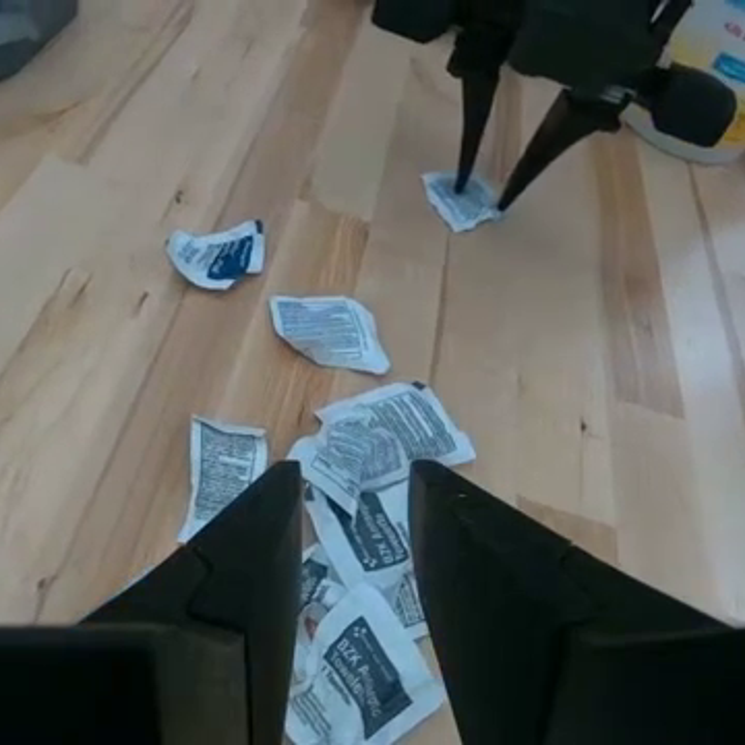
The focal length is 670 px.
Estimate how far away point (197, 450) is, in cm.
25.8
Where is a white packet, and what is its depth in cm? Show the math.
Pixel: (323, 323)
Opposite edges: (273, 323), (377, 338)
Apparent size = sqrt((377 - 273)^2 + (338 - 323)^2) = 105 px
Physical size ≈ 4.9 cm
Depth = focal length * physical size / apparent size = 670 * 4.9 / 105 = 31.3 cm
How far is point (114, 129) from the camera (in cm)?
37.0
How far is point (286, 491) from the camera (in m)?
0.092
